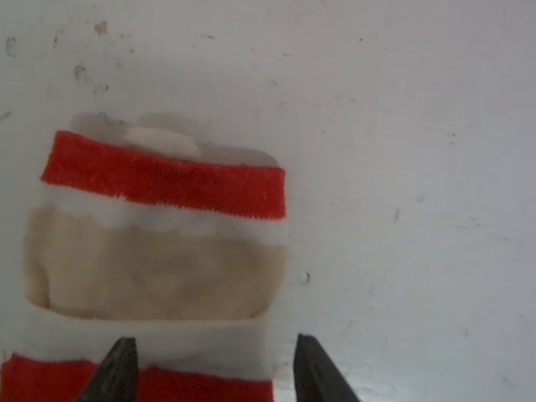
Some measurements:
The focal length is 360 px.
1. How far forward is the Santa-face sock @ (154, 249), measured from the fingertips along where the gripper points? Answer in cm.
approximately 2.1 centimetres
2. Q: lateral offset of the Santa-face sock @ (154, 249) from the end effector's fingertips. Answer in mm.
left 19 millimetres
